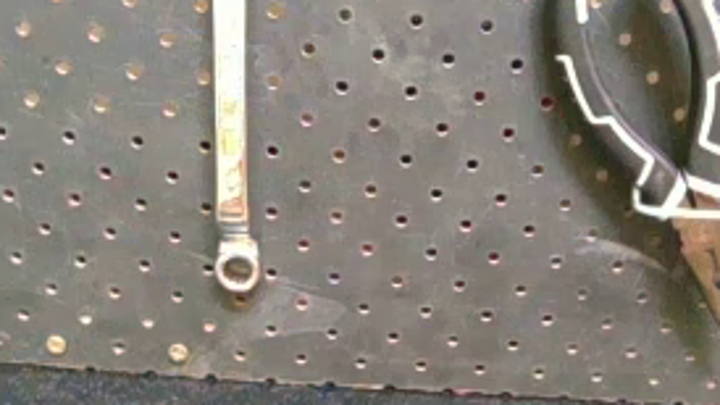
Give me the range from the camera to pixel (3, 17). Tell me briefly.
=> 32.9 centimetres.
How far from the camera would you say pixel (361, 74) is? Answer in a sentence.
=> It's about 32.9 centimetres away.
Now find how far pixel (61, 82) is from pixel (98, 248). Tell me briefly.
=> 6.8 centimetres or so.
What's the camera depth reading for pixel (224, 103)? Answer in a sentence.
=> It's about 33.4 centimetres away.
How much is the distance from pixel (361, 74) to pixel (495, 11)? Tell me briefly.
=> 5.5 centimetres or so.
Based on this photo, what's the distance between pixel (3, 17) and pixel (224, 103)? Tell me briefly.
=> About 8.4 centimetres apart.
